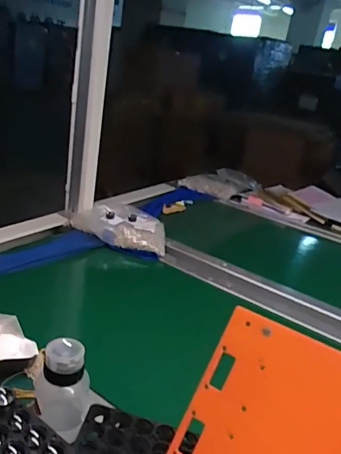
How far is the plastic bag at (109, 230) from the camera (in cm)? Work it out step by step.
Edge pixels: (65, 214), (165, 235)
True span ≈ 25.6 cm
Apparent span = √((165 − 65)² + (235 − 214)²) = 102 px
Focal length ≈ 420 px
Depth = focal length × true span ÷ apparent span = 420 × 25.6 ÷ 102 = 105.4 cm
